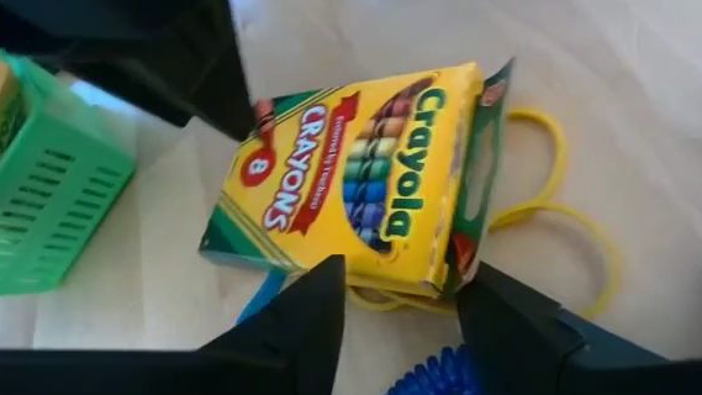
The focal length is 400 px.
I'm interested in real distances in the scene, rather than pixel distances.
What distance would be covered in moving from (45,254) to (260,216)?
0.501 feet

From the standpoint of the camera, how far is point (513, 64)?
126mm

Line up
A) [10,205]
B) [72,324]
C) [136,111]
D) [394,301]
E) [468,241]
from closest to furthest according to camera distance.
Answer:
[468,241] < [394,301] < [10,205] < [72,324] < [136,111]

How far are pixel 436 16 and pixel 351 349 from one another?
0.125 metres

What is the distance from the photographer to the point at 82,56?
8.3 centimetres

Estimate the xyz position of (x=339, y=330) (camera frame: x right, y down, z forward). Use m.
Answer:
(-0.003, 0.031, 0.093)

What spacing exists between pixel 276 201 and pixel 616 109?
0.106 m

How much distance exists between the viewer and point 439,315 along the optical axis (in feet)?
0.370

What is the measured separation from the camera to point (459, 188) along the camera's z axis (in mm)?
105

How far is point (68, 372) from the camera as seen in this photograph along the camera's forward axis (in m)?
0.036

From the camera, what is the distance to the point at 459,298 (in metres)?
0.100

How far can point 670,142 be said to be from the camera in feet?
0.319

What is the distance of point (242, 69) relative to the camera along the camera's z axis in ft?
0.442

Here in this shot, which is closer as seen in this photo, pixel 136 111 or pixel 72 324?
pixel 72 324

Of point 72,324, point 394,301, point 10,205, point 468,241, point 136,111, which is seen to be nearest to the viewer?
point 468,241

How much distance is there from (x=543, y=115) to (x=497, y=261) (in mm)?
45

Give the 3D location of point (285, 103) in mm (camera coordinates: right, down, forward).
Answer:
(-26, -38, 161)

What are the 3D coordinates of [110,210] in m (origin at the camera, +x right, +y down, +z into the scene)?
(-0.138, 0.007, 0.232)

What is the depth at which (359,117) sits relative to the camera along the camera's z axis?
13.3 centimetres

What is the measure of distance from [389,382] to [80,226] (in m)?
0.195

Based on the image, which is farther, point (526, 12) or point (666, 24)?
point (526, 12)

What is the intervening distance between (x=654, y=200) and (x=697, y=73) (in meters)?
0.036
